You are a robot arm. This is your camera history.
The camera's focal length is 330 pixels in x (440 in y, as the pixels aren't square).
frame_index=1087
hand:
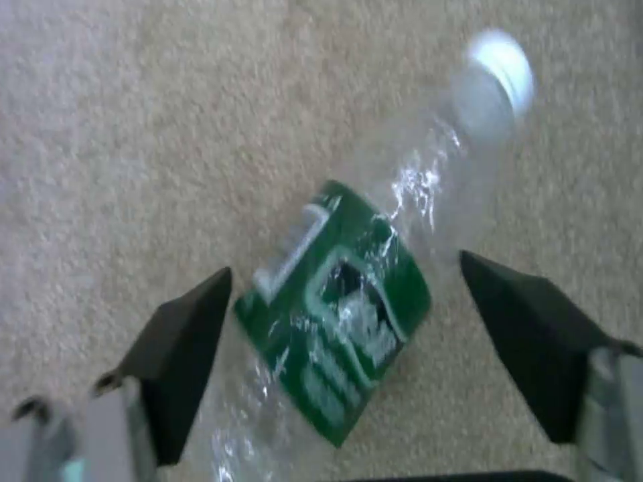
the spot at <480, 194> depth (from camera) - 17.8 centimeters.
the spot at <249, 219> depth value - 17.6 centimeters.
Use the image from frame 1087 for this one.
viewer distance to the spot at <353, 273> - 11.3 centimeters.
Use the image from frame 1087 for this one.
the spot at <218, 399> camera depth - 15.9 centimeters.
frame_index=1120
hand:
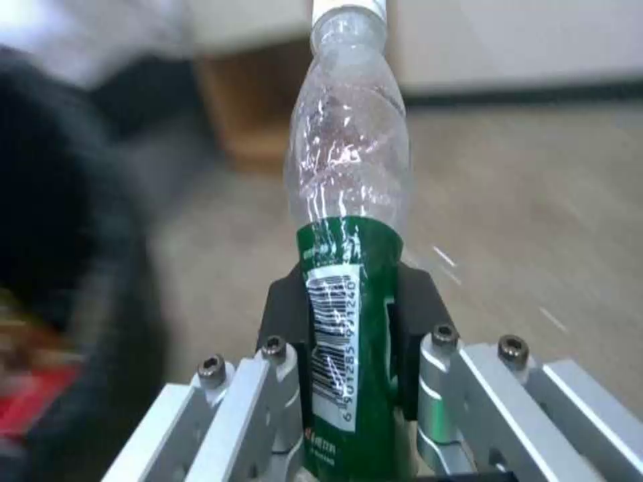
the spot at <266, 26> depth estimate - 67.8 centimeters.
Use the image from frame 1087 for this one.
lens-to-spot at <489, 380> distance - 16.1 centimeters.
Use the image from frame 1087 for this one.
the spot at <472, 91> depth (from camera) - 17.8 centimeters.
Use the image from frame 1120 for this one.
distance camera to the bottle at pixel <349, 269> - 10.4 centimeters.
